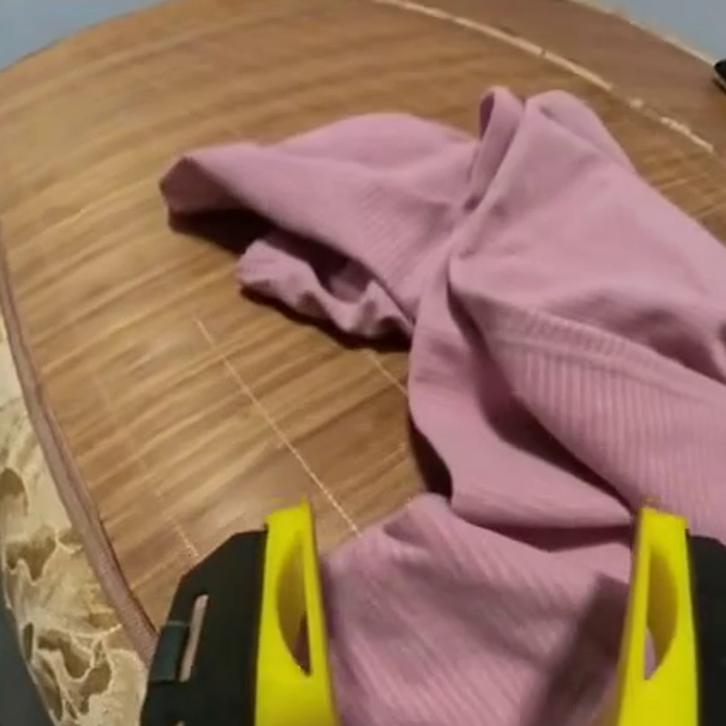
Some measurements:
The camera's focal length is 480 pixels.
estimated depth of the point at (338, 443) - 26.4 cm
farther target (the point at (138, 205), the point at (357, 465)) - the point at (138, 205)
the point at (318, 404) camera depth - 28.0 cm
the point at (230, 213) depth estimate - 39.9 cm
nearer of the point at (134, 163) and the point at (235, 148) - the point at (235, 148)
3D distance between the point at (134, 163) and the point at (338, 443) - 39.7 cm
